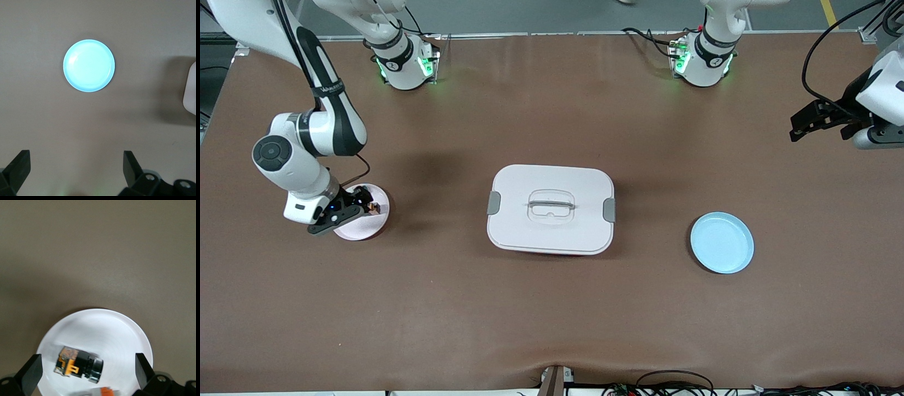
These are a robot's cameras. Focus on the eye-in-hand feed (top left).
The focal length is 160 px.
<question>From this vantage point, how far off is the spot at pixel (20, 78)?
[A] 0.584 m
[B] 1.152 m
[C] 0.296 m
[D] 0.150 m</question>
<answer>A</answer>
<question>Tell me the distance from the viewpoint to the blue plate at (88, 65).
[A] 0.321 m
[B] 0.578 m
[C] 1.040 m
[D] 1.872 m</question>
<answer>B</answer>
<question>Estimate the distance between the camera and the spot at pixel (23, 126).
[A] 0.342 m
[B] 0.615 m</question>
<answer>B</answer>
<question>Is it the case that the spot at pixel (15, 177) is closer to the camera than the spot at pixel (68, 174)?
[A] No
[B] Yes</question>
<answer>B</answer>
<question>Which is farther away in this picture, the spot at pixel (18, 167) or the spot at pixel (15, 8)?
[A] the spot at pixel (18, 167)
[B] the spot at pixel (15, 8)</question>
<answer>B</answer>
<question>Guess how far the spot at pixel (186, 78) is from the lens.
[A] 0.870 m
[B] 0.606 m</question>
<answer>B</answer>
